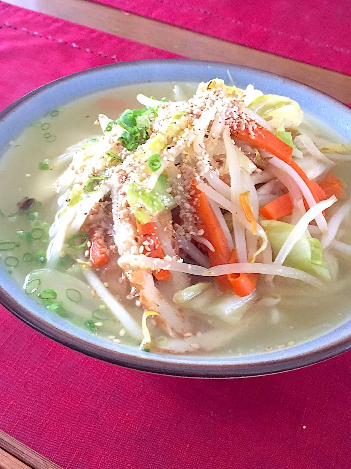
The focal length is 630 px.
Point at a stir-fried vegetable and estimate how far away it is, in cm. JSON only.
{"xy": [299, 251], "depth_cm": 32.6}
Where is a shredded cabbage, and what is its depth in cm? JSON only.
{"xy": [213, 301], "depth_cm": 32.0}
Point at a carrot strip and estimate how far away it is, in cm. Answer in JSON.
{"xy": [211, 234], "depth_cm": 32.8}
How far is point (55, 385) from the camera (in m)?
0.303
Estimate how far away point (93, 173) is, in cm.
35.1
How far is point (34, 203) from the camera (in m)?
0.362
